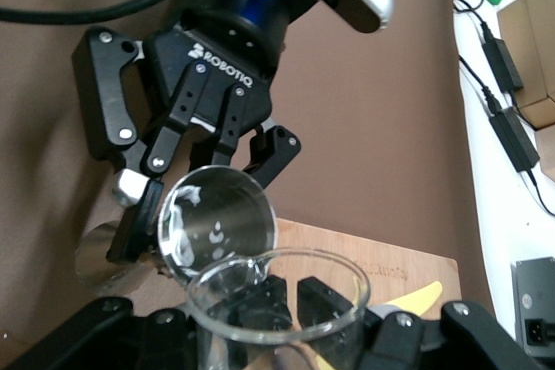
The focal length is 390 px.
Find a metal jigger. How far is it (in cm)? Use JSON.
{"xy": [216, 216], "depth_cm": 16.3}
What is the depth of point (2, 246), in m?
0.206
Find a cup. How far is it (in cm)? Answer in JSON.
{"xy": [278, 315], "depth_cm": 12.3}
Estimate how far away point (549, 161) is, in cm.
72.7
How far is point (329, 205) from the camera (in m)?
0.359
